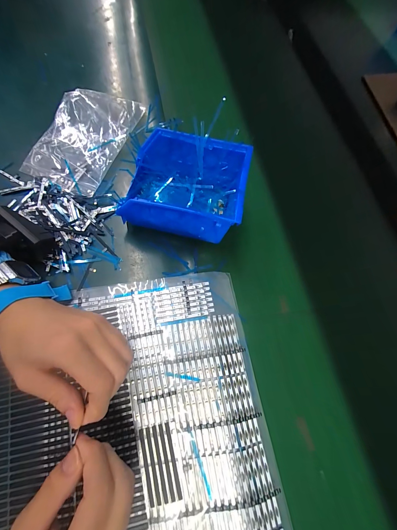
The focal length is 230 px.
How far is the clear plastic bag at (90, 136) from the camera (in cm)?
35.7
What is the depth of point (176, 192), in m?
0.252
